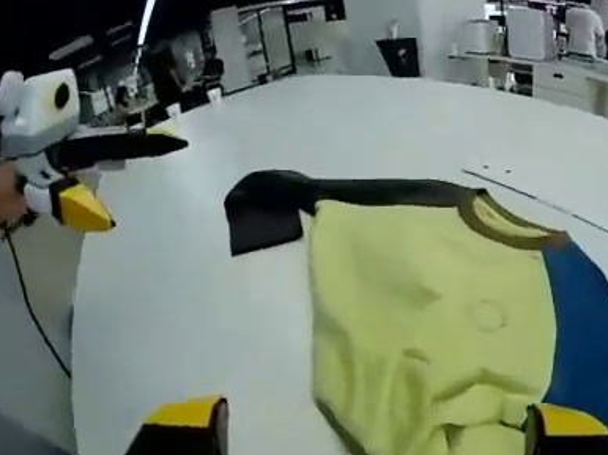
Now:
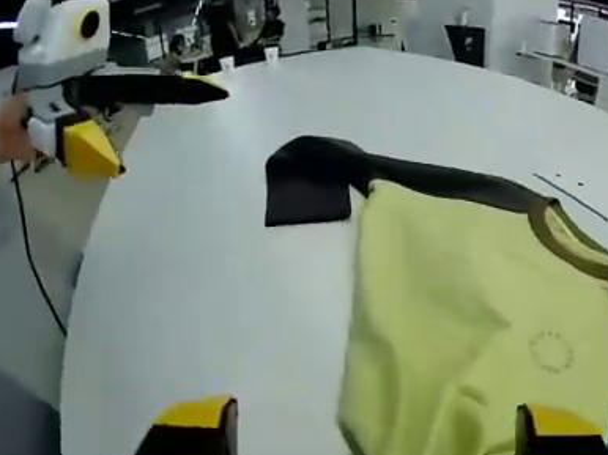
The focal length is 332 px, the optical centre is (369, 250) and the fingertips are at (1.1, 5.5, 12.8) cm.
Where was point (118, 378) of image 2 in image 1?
[120, 400]
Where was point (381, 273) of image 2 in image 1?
[333, 277]
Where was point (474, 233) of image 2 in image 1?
[411, 231]
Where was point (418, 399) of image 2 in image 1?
[371, 366]
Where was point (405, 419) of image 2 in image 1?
[363, 383]
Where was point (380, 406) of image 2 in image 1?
[342, 378]
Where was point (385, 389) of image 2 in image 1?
[344, 364]
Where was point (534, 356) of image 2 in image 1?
[472, 321]
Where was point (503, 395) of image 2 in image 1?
[445, 355]
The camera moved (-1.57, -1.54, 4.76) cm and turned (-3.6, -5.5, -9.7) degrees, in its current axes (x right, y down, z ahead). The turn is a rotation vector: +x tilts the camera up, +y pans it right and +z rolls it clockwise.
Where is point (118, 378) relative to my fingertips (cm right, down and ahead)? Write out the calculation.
In image 1: (120, 400)
Lens distortion: large, but it has little effect on this depth
Without the rotation = (120, 400) rotated by (3.6, 5.5, 9.7) degrees = (153, 330)
Disparity in y = 330 − 378 = -48 px
Pixels from centre = 330 − 250 = 80 px
Depth = (focal length × move down − pixels from centre × move ahead) ÷ disparity = (332 × (-1.54) − 80 × 4.76) ÷ (-48) = (-511.28 − 380.8) ÷ (-48) = -892.08 ÷ (-48) = 18.6 cm
Right of the camera ≈ -19.2 cm
Down from the camera ≈ 9.8 cm
Offset = (right, down, depth) − fingertips = (-19.2, 9.8, 18.6) − (1.1, 5.5, 12.8) = (-20.3, 4.3, 5.8) cm
Is that point where the fingertips would close? no
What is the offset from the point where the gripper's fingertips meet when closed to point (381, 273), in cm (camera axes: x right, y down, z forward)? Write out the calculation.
In image 1: (333, 277)
Lens distortion: small
Without the rotation = (333, 277) rotated by (3.6, 5.5, 9.7) degrees = (363, 252)
Disparity in y = 252 − 273 = -21 px
Pixels from centre = 252 − 250 = 2 px
Depth = (focal length × move down − pixels from centre × move ahead) ÷ disparity = (332 × (-1.54) − 2 × 4.76) ÷ (-21) = (-511.28 − 9.52) ÷ (-21) = -520.8 ÷ (-21) = 24.8 cm
Right of the camera = (x − centre x) × depth ÷ focal length = (381 − 369) × 24.8 ÷ 332 = 0.9 cm
Down from the camera = (y − centre y) × depth ÷ focal length = (273 − 250) × 24.8 ÷ 332 = 1.7 cm
Offset = (right, down, depth) − fingertips = (0.9, 1.7, 24.8) − (1.1, 5.5, 12.8) = (-0.2, -3.8, 12.0) cm
Is that point where the fingertips would close? no
